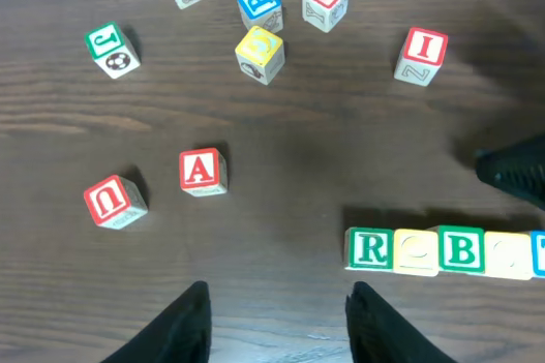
Input: Hey, how wide's the yellow cube? Measure in cm. Digits only.
Output: 4.0
Input: Estimate the camera's range to the yellow cube. Measure in cm. Digits only.
Output: 27.3
